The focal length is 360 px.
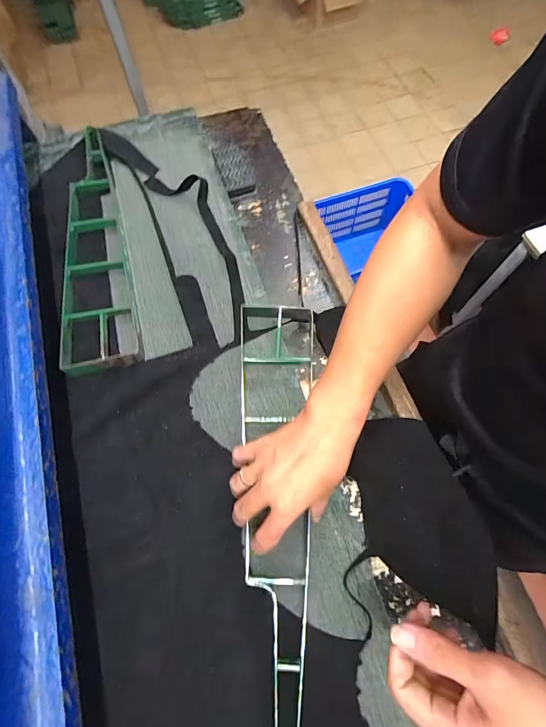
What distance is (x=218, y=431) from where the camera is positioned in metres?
0.47

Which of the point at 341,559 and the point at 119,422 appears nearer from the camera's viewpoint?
the point at 341,559

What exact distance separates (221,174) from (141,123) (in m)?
0.21

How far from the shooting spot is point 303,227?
63.2cm

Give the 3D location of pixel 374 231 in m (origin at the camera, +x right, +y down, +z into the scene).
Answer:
(0.535, -0.700, 1.908)

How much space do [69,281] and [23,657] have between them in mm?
445

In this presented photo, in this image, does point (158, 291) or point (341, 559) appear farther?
point (158, 291)

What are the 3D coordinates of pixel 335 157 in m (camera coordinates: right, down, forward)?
(0.373, -1.236, 2.166)

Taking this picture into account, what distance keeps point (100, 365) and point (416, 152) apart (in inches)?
90.72

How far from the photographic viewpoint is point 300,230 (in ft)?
2.08

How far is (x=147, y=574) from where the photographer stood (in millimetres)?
413

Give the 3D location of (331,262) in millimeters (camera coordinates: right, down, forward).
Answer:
(94, -161, 578)

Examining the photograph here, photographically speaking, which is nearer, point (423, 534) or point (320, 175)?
point (423, 534)

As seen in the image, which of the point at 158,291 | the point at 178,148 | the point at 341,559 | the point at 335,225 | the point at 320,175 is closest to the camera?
the point at 341,559

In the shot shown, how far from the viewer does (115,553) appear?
41.3 cm

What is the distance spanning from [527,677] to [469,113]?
8.898 ft

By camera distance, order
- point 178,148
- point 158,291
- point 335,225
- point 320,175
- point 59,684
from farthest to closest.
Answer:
point 320,175 > point 335,225 > point 178,148 > point 158,291 > point 59,684

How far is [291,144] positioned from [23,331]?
7.305ft

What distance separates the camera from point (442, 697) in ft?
0.85

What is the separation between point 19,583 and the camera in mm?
309

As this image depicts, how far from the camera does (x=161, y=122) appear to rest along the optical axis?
0.70m

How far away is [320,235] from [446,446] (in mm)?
375

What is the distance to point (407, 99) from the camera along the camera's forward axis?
2.27 metres
